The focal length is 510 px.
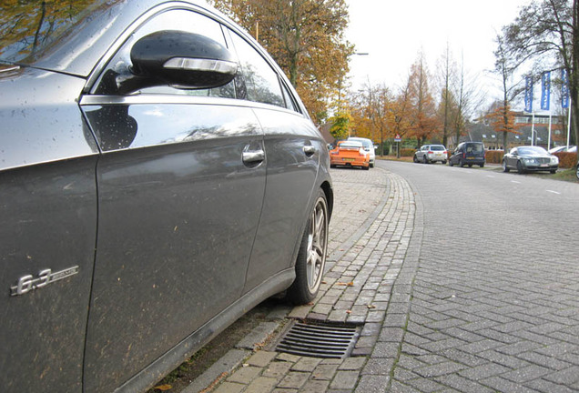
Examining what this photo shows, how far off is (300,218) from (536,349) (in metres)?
1.59

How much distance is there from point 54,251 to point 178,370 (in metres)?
1.65

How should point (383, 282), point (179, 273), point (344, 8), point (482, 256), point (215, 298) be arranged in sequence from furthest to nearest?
point (344, 8)
point (482, 256)
point (383, 282)
point (215, 298)
point (179, 273)

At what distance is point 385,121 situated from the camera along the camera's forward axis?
209 feet

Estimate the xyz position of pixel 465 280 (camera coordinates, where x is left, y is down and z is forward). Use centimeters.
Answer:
(-156, 74, 449)

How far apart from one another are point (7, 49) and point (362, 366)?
225cm

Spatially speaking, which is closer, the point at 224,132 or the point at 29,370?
the point at 29,370

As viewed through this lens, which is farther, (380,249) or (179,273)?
(380,249)

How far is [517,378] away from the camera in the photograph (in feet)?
8.55

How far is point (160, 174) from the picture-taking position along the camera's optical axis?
1.71 meters

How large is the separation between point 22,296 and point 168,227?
0.61 meters

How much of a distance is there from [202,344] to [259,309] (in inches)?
63.1

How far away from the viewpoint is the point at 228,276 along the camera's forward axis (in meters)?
2.32

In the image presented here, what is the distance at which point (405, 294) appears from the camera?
4.08 meters

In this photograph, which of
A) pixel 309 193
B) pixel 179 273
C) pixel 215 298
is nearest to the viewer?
pixel 179 273

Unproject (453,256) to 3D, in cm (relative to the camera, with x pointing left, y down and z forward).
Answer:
(-179, 66, 553)

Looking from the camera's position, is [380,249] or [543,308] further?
[380,249]

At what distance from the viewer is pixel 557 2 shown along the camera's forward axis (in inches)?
932

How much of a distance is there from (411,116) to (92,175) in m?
62.9

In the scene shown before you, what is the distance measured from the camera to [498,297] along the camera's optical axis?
398 centimetres

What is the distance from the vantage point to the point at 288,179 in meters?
2.97

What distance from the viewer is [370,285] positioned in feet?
14.6

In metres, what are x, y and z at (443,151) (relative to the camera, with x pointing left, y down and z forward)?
(-13.91, -4.06, 45.78)
